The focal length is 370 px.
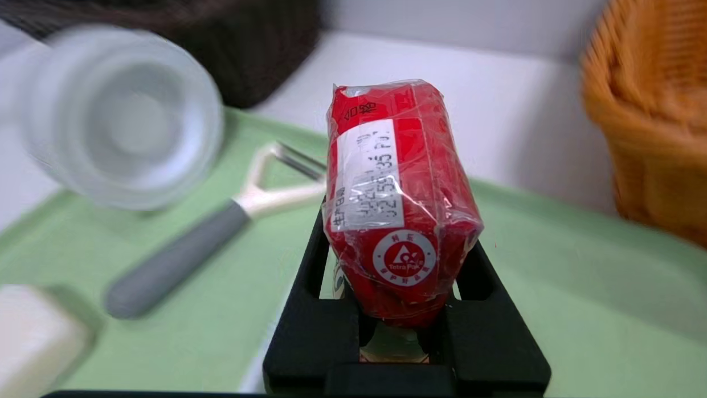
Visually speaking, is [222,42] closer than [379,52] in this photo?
Yes

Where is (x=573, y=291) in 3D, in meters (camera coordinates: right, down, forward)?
(0.104, 0.044, 0.175)

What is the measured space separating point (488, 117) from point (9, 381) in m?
0.307

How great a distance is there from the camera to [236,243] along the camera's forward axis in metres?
0.223

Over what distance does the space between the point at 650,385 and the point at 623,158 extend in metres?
0.090

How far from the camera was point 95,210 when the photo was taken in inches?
10.27

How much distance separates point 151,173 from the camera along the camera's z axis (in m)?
0.234

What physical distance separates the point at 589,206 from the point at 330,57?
10.69 inches

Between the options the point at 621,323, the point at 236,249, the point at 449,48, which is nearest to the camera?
the point at 621,323

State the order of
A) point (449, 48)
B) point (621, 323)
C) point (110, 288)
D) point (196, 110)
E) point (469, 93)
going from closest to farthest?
point (621, 323) → point (110, 288) → point (196, 110) → point (469, 93) → point (449, 48)

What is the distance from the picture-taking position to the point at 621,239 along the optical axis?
0.594 feet

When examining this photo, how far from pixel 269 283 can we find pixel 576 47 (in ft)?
0.933

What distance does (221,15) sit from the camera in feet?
0.754

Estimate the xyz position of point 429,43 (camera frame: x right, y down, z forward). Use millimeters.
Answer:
(72, -147, 352)

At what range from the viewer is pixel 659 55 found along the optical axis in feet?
0.743

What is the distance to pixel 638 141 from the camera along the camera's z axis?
12.1 cm

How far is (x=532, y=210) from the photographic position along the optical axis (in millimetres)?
202

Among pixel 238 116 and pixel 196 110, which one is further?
pixel 238 116

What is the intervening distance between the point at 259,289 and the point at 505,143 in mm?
185

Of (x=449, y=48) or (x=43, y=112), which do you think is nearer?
(x=43, y=112)

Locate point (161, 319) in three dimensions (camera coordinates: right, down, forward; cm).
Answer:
(-10.2, 6.4, 19.5)

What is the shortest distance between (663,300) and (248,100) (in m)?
0.296

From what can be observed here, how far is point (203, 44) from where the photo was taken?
0.244 meters
